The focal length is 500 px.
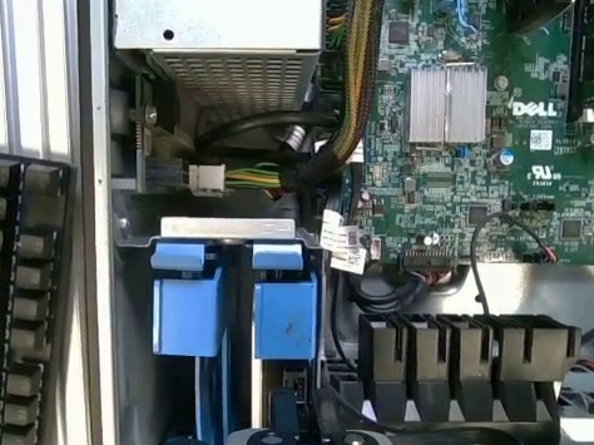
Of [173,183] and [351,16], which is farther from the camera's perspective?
[351,16]

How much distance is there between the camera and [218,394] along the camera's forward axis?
203mm

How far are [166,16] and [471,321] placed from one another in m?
0.196

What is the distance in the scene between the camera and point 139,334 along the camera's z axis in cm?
18.2

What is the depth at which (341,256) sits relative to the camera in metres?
0.242

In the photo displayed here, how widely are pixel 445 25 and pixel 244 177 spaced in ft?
0.538

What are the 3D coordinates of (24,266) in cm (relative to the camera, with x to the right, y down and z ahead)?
(-16.2, 2.6, 28.1)

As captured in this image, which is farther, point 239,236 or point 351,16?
point 351,16

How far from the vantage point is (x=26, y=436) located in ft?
0.942

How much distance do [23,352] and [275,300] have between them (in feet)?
0.696

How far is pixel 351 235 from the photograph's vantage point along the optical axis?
24.1cm

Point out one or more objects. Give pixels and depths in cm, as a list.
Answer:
- disk (285, 311): 16.5 cm

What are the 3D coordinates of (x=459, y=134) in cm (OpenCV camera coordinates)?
(9.4, -5.1, 29.6)

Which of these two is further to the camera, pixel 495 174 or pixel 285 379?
pixel 495 174

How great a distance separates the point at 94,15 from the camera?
5.66 inches

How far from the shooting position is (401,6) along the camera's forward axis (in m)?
0.299

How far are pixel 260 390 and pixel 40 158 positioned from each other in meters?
0.233

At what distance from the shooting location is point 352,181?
0.253 m
